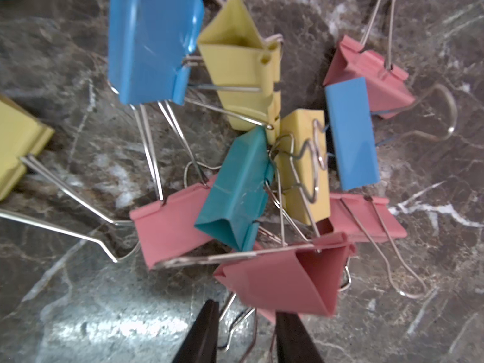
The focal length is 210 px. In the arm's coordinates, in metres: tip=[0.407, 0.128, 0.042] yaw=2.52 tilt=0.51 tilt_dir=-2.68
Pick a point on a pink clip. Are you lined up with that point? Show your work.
Pink clip: pixel (282, 280)
Where the gripper would land: (233, 284)
Offset right in the image ≈ 0.003 m
Offset up in the image ≈ 0.025 m
Image right, in the arm's axes = (cos(yaw), sin(yaw)) = (cos(2.52), sin(2.52)) = (-0.813, 0.582)
Image up, in the arm's axes = (-sin(yaw), cos(yaw)) = (-0.582, -0.813)
Move = offset right · image right + offset up · image up = 0.003 · (-0.813, 0.582) + 0.025 · (-0.582, -0.813) = (-0.017, -0.019) m
Goal = tip + move = (0.407, 0.128) + (-0.017, -0.019) = (0.390, 0.109) m
Distance to move = √((-0.017)² + (-0.019)²) = 0.025 m
Lined up (within 0.02 m)? 0.025 ≥ 0.02, so no
